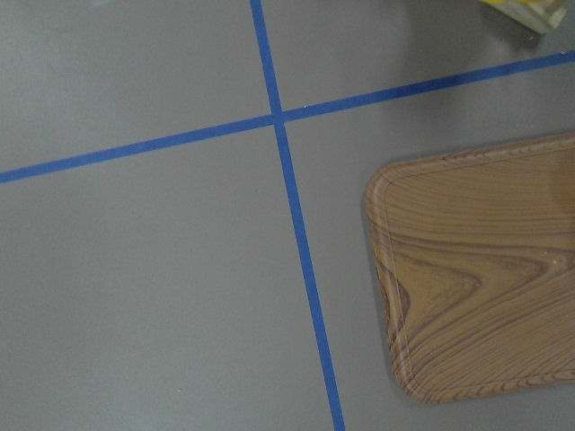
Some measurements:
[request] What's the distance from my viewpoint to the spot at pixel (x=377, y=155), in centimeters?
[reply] I'd estimate 38.4cm.
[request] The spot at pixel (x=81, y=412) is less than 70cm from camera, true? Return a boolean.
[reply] True
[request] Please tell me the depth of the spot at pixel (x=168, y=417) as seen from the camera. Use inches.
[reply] Estimated at 15.7in.
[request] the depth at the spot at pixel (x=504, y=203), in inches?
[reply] Maybe 14.4in.
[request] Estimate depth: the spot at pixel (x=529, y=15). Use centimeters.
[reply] Depth: 36.2cm.
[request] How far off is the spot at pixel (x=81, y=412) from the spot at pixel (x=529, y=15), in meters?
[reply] ~0.551m
